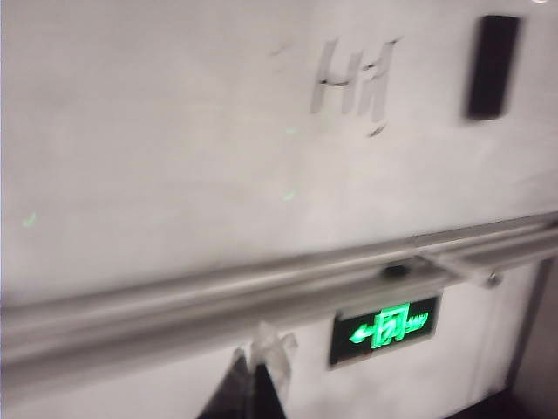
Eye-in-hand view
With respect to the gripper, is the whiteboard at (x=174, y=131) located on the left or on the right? left
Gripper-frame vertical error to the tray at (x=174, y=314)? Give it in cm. down: 21.6
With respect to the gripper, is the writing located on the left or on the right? right
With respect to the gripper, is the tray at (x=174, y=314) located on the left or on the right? left
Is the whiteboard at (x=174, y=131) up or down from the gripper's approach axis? down
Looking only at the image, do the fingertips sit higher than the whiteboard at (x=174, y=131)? no
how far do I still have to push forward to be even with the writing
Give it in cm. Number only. 38.0
